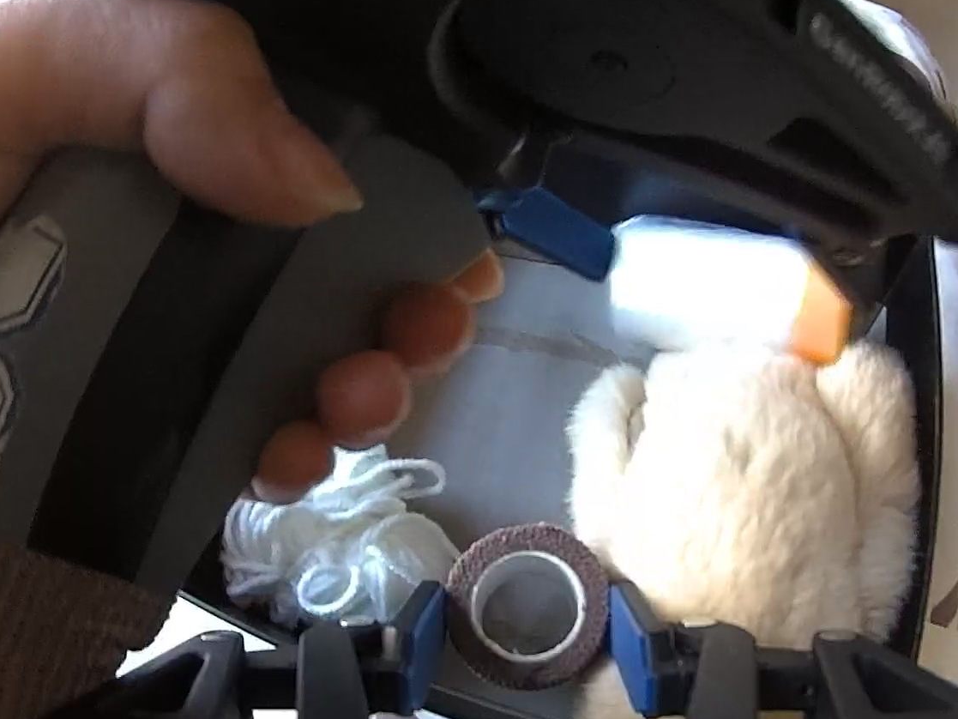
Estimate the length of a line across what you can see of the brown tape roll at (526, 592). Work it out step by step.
Real size ≈ 3.7 cm
Opposite edges: (527, 525), (527, 689)
Apparent size = 689 - 525 = 164 px
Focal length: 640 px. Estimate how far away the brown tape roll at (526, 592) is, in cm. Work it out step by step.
Depth = focal length * real size / apparent size = 640 * 3.7 / 164 = 14.4 cm
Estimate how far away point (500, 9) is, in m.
0.065
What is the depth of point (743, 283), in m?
0.188
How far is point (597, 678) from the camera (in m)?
0.138
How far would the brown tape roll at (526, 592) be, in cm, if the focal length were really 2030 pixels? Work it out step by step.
Depth = focal length * real size / apparent size = 2030 * 3.7 / 164 = 45.8 cm
